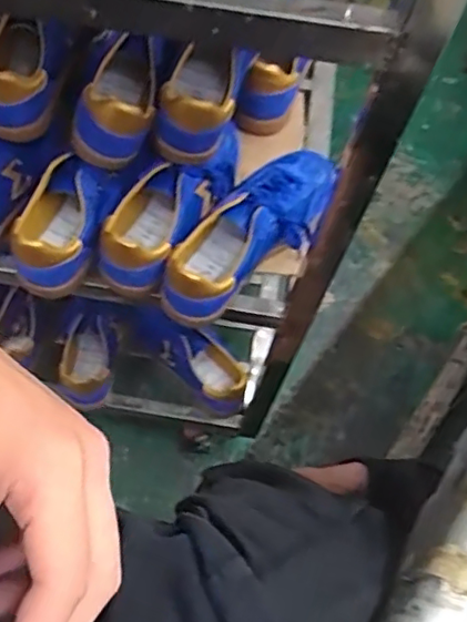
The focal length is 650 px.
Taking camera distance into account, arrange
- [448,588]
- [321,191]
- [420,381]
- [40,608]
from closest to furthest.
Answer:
[40,608] < [448,588] < [321,191] < [420,381]

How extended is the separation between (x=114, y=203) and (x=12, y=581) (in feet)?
1.67

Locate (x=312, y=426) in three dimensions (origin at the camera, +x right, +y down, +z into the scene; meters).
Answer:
(0.140, 0.212, 1.200)

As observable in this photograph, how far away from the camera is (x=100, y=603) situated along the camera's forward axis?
0.764 feet

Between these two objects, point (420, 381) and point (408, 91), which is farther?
point (420, 381)

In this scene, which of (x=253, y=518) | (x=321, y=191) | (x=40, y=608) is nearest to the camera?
(x=40, y=608)

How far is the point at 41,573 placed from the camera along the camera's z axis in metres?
0.21

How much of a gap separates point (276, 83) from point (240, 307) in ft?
0.95

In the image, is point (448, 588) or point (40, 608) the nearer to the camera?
point (40, 608)

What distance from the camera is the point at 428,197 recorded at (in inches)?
61.16

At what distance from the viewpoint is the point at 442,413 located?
3.649ft

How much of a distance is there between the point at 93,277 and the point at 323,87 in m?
0.44

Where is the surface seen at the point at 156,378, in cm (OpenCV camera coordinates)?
(-12.7, 11.1, 104.3)

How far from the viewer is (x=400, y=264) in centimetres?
145.0

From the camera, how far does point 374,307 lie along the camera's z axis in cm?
136.4

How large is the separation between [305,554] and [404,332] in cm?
97.0

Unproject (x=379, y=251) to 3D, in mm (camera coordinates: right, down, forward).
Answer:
(304, -125, 1424)

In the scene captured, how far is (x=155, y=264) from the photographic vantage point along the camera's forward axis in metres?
0.67

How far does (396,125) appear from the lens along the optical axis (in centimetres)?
48.9

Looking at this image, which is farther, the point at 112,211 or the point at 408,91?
the point at 112,211

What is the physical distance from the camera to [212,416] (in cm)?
104.2

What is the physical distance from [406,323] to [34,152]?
0.86m

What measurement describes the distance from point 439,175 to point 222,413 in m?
0.88
